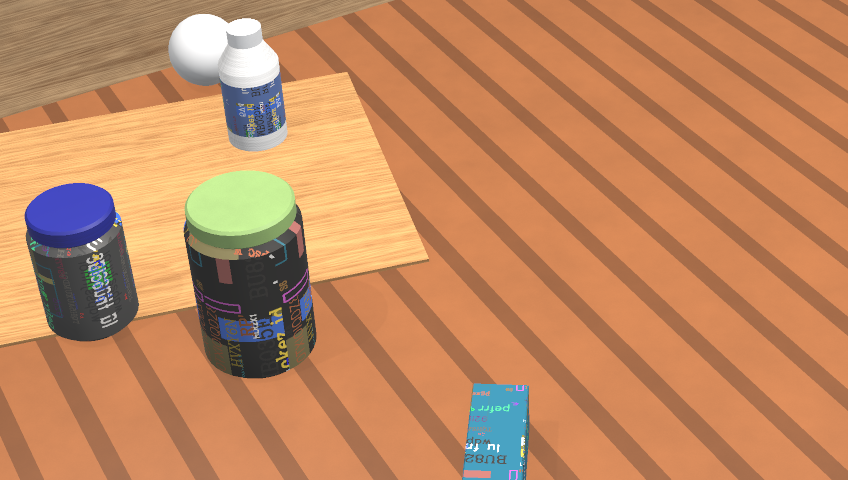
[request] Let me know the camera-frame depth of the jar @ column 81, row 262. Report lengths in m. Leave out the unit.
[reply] 1.11
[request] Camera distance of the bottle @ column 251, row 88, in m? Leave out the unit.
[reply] 1.32
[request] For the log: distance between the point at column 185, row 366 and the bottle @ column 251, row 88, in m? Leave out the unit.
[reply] 0.29
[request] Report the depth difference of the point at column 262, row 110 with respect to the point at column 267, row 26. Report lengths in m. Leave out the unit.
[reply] -1.75
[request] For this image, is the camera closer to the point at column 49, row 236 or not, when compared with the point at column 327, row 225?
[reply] yes
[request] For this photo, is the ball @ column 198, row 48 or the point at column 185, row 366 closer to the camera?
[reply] point at column 185, row 366
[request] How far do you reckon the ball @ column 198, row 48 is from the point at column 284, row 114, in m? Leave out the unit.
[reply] 0.11
